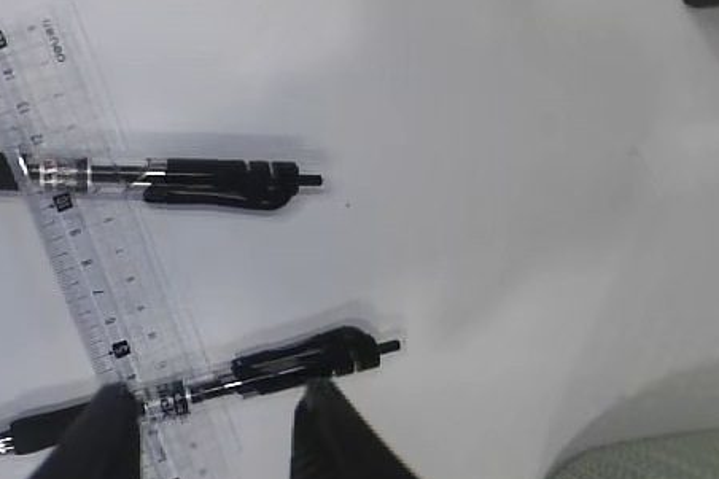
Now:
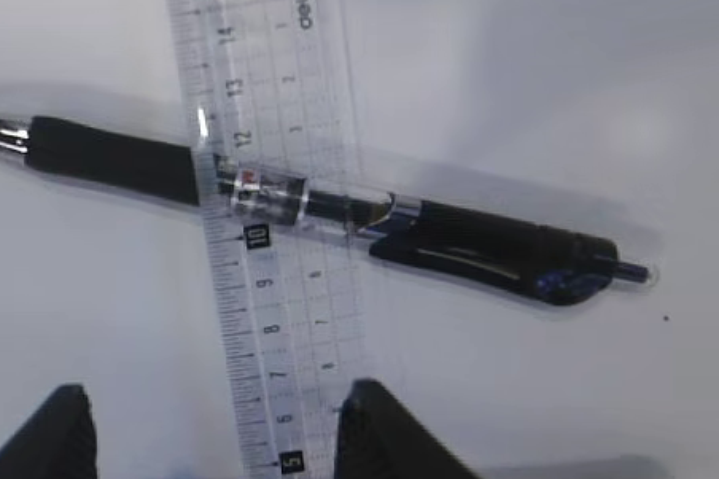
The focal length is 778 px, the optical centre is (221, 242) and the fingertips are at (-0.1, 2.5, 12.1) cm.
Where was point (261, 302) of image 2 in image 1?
[76, 246]
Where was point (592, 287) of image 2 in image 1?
[289, 194]
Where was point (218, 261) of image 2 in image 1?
[41, 224]
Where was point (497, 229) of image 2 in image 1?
[219, 168]
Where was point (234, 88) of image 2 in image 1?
[23, 108]
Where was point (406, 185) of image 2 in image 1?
[157, 150]
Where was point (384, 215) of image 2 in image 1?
[144, 173]
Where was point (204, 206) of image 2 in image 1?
[23, 189]
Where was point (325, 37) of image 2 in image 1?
[76, 64]
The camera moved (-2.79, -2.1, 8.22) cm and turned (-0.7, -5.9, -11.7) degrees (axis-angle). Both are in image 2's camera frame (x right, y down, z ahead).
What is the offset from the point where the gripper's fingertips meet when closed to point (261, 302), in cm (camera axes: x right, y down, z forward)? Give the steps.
Match in image 1: (76, 246)
Lens distortion: small
With the camera's turn undone = (76, 246) rotated by (0.7, 5.9, 11.7) degrees = (160, 216)
Disparity in x = 160 - 261 = -101 px
Pixels from centre = 160 - 221 = -61 px
Depth = (focal length × move right - pixels from centre × move ahead) / disparity = (778 × (-2.79) - (-61) × 8.22) / (-101) = (-2170.62 - (-501.42)) / (-101) = -1669.2 / (-101) = 16.5 cm
Right of the camera = (x - centre x) × depth / focal length = (261 - 221) × 16.5 / 778 = 0.8 cm
Down from the camera = (y - centre y) × depth / focal length = (302 - 242) × 16.5 / 778 = 1.3 cm
Offset = (right, down, depth) - fingertips = (0.8, 1.3, 16.5) - (-0.1, 2.5, 12.1) = (0.9, -1.2, 4.4) cm
Between the fingers? no
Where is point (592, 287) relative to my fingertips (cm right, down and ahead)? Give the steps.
Match in image 1: (289, 194)
Lens distortion: small
With the camera's turn undone = (289, 194) rotated by (0.7, 5.9, 11.7) degrees = (380, 207)
Disparity in x = 380 - 592 = -212 px
Pixels from centre = 380 - 221 = 159 px
Depth = (focal length × move right - pixels from centre × move ahead) / disparity = (778 × (-2.79) - 159 × 8.22) / (-212) = (-2170.62 - 1306.98) / (-212) = -3477.6 / (-212) = 16.4 cm
Right of the camera = (x - centre x) × depth / focal length = (592 - 221) × 16.4 / 778 = 7.8 cm
Down from the camera = (y - centre y) × depth / focal length = (287 - 242) × 16.4 / 778 = 0.9 cm
Offset = (right, down, depth) - fingertips = (7.8, 0.9, 16.4) - (-0.1, 2.5, 12.1) = (7.9, -1.6, 4.3) cm
Between the fingers? no
